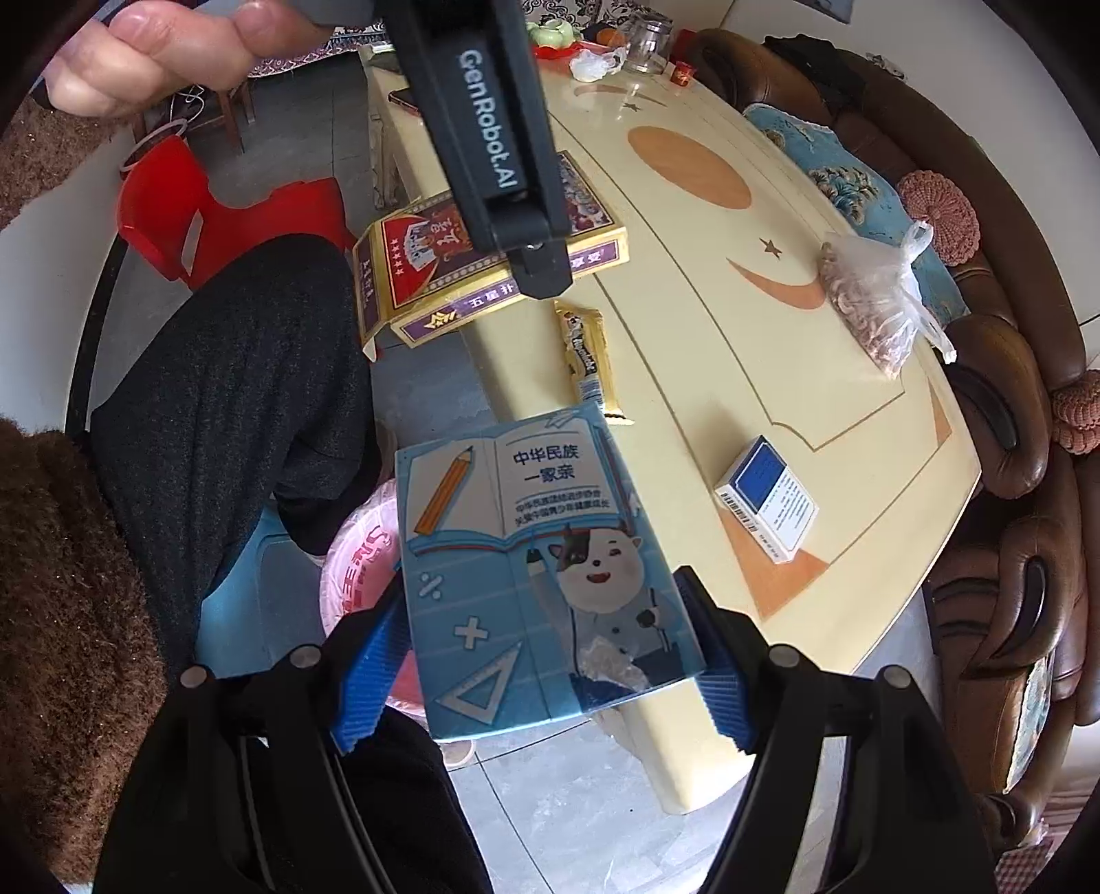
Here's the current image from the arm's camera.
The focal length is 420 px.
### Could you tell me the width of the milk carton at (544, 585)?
6.2 centimetres

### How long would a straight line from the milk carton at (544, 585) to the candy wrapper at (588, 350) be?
23.2 centimetres

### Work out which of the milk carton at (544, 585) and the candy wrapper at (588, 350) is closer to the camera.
the milk carton

